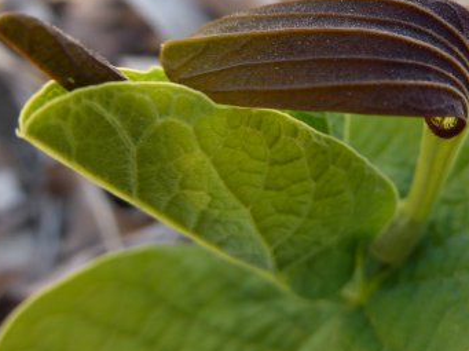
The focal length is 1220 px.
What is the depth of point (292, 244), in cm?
10.5
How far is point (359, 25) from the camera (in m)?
0.084
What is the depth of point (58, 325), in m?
0.123
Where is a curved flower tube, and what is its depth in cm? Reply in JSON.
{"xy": [340, 58], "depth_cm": 8.4}
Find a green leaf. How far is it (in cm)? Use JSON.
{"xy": [220, 175], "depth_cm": 9.4}
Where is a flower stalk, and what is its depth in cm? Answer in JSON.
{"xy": [418, 198], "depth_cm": 10.3}
